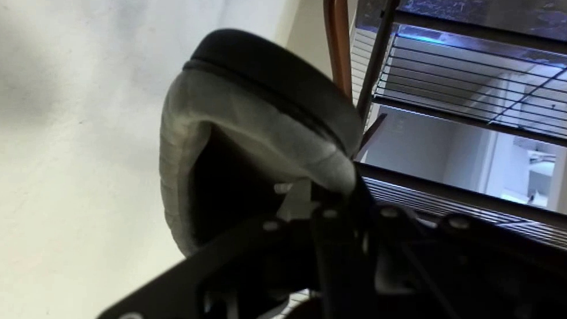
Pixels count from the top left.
nearer the camera, the surface at (148, 59) or the surface at (327, 153): the surface at (327, 153)
the surface at (145, 43) to the surface at (86, 190) straight line: 8.4 inches
3D dist the surface at (148, 59) to the surface at (327, 153): 20.4 inches
